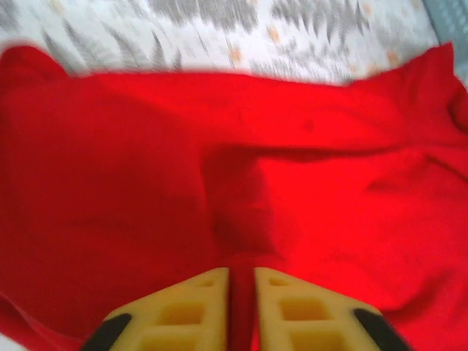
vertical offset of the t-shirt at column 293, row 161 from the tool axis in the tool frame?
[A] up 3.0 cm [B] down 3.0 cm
[B] down 3.0 cm
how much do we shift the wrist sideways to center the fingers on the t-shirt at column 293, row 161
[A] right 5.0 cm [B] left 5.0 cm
[A] right 5.0 cm
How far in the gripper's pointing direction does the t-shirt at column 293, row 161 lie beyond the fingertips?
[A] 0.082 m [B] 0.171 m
[B] 0.171 m
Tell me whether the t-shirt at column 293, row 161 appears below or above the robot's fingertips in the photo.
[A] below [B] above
[B] above
